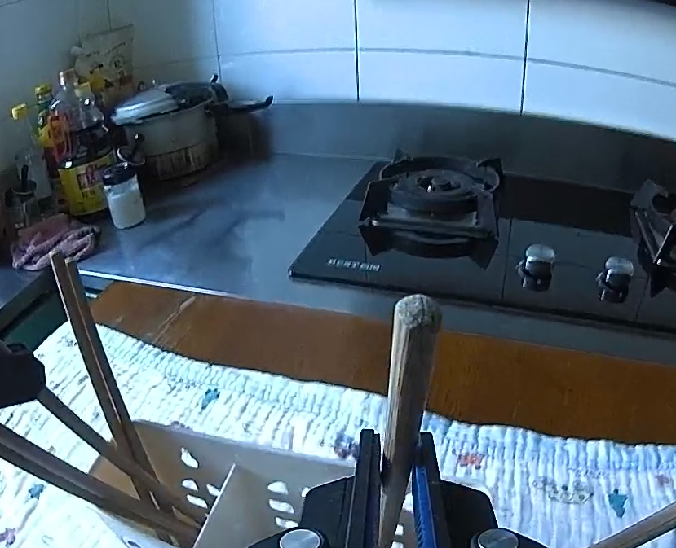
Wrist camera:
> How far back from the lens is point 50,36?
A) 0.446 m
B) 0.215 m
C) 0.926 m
C
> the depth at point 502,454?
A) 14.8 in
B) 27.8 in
A
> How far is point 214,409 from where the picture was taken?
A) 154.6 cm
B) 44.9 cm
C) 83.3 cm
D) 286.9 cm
B
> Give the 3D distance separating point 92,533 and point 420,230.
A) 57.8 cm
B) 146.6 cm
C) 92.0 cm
A
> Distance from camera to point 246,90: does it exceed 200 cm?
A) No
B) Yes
A
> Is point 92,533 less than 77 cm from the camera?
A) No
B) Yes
B
